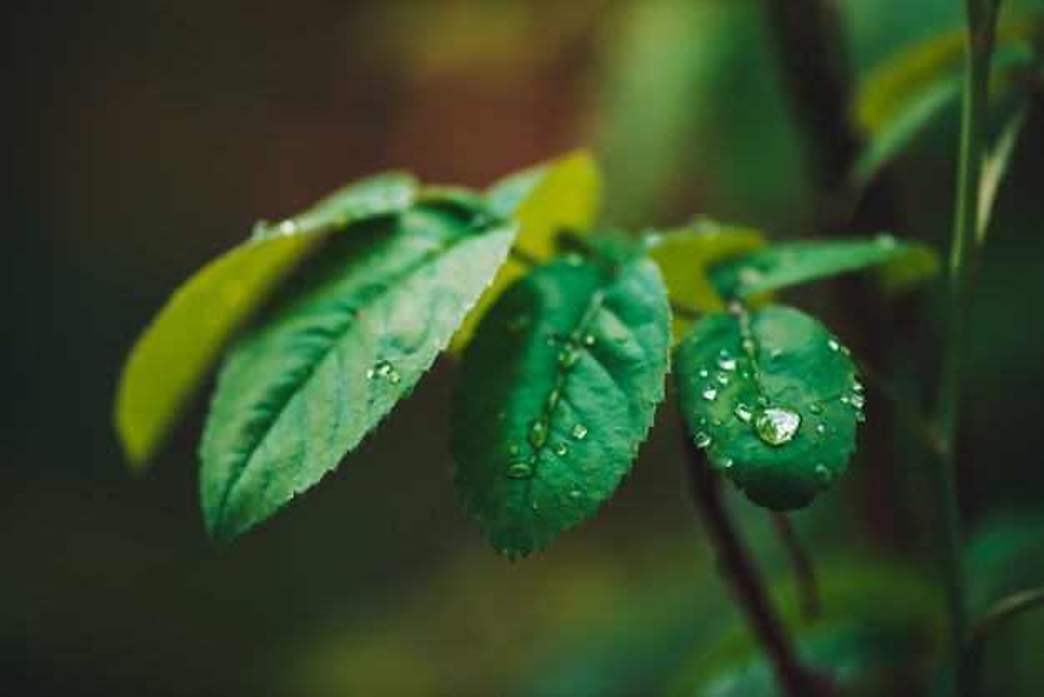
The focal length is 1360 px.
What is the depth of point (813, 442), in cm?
10.5
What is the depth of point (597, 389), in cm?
11.3
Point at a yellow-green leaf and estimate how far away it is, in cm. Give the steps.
Location: (229, 310)
Edges: (115, 421), (402, 174)
Apparent size = sqrt((402 - 115)^2 + (421 - 174)^2) = 379 px
True size: about 3.8 cm
Depth = focal length * true size / apparent size = 1360 * 3.8 / 379 = 13.6 cm
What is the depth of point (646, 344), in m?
0.114
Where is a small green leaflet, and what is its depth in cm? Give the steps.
Location: (337, 356)
Edges: (204, 512), (467, 212)
Apparent size = sqrt((467 - 204)^2 + (512 - 212)^2) = 399 px
True size: about 3.5 cm
Depth = focal length * true size / apparent size = 1360 * 3.5 / 399 = 11.9 cm
